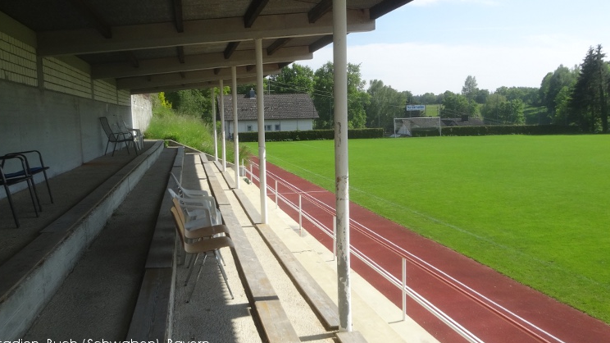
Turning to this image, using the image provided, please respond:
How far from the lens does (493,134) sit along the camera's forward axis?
60.0m

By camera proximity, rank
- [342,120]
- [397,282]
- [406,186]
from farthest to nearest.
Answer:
1. [406,186]
2. [397,282]
3. [342,120]

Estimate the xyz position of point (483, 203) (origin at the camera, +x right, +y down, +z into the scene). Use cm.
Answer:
(510, 90, 1439)

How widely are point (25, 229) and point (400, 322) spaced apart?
12.2 ft

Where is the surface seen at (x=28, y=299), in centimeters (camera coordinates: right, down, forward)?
(-154, 71, 287)

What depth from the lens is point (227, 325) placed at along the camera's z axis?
3.68m

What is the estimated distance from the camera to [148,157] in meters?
10.9

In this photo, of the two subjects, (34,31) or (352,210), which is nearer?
(34,31)

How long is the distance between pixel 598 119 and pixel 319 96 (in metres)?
38.7

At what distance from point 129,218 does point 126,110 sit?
11405 millimetres

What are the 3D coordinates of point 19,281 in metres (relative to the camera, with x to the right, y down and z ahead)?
(-1.50, 0.58, 2.71)

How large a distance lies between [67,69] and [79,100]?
0.94 meters

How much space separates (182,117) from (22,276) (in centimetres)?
2703

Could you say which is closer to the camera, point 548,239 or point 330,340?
point 330,340

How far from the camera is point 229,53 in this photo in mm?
10021

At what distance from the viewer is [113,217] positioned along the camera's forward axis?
222 inches

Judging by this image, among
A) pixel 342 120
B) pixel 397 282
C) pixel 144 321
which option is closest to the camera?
pixel 144 321

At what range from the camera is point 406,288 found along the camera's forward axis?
16.6ft

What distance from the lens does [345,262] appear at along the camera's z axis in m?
3.70

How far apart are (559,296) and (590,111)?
2716 inches

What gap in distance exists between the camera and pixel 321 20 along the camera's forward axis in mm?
6757

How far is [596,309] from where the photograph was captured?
262 inches

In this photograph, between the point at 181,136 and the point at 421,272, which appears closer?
the point at 421,272
